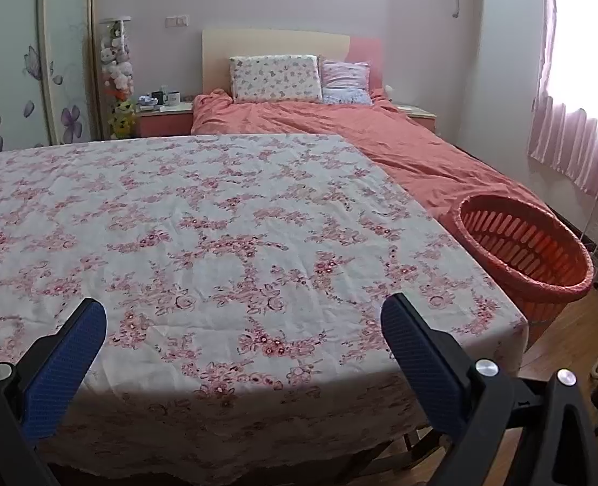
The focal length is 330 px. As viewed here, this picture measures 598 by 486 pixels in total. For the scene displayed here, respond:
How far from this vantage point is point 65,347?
0.076m

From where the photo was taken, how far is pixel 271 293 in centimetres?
29.0

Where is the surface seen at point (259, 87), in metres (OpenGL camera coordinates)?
(-0.262, 1.104, -2.181)

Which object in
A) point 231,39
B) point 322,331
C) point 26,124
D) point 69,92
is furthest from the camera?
point 231,39

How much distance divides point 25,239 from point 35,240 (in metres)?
0.018

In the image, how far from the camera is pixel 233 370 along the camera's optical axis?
21.9 centimetres

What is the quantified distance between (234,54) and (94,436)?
2.548 metres

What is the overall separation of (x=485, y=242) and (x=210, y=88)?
228.5 centimetres

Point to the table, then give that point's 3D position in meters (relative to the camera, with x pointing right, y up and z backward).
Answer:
(159, 232), at (-0.153, 0.010, -0.346)

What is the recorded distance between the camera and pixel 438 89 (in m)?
2.867

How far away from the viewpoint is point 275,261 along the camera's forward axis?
0.327 m

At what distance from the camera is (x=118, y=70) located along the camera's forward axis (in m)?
1.923

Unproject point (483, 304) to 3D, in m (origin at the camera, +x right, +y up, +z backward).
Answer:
(0.187, -0.065, -0.297)

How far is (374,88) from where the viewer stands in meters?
2.564

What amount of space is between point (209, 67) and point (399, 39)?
1.720 metres

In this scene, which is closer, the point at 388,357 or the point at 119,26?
the point at 388,357

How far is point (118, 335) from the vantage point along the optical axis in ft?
0.730

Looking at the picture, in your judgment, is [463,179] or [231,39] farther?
[231,39]
